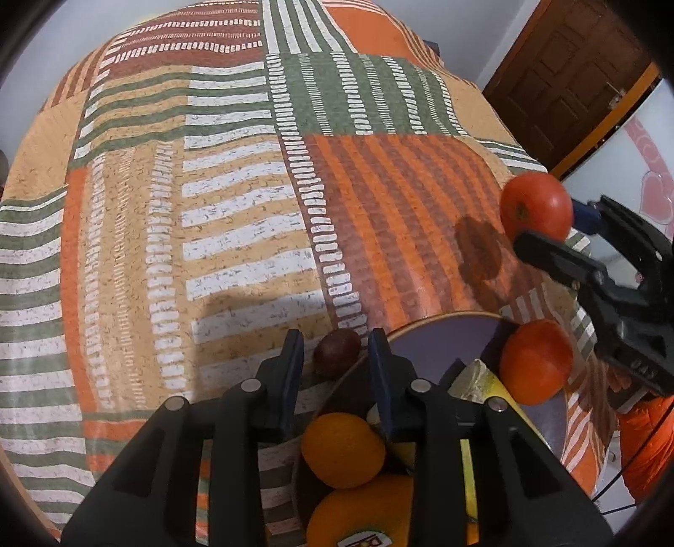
(1) What depth would a depth sensor at the camera report for the surface at (258, 247)? I need it in cm. Tell me briefly.
Solution: Roughly 14.1 cm from the viewpoint.
(2) Roughly how far is the surface at (176, 340) from the surface at (355, 56) in the actual scene? I need it in cm. Tell me briefly.
Solution: About 31.7 cm apart.
(3) What is the depth value of the surface at (446, 278)? I need it in cm. Tell me briefly.
Solution: Approximately 15.7 cm.
